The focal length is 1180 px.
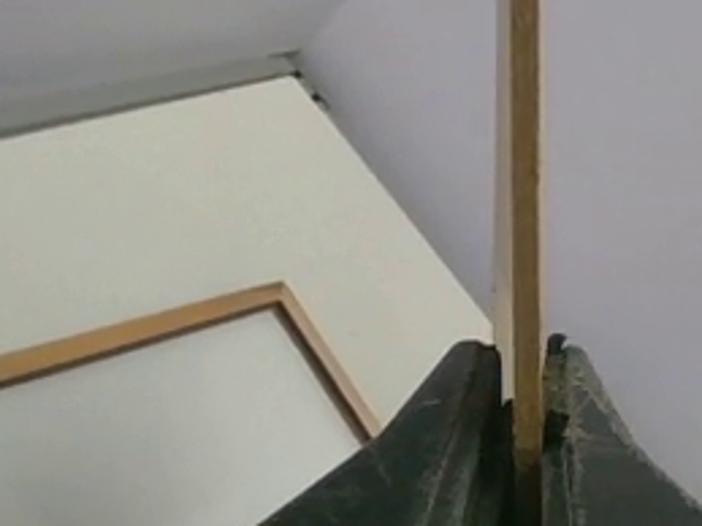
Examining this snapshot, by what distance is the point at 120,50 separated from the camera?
0.95 meters

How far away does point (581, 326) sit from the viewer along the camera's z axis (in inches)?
44.36

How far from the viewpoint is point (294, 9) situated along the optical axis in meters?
1.09

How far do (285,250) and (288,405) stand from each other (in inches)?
6.33

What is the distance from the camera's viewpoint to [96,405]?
772 millimetres

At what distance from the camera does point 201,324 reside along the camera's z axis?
860mm

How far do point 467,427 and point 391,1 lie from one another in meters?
1.07

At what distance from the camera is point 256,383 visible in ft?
2.84

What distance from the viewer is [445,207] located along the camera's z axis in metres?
1.17

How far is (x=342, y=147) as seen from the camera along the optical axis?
1133 mm

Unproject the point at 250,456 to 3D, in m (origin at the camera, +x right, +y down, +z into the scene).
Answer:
(-0.063, 0.131, 0.822)

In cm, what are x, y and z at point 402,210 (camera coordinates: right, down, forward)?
(5.6, -5.4, 119.7)

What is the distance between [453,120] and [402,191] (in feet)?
0.31

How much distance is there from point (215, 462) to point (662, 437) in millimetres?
498

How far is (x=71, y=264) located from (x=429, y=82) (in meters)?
0.44

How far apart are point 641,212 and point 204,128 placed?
1.299ft

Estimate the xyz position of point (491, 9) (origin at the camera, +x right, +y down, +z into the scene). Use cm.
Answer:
(13.4, -23.8, 109.1)

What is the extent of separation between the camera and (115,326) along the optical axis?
0.81 m
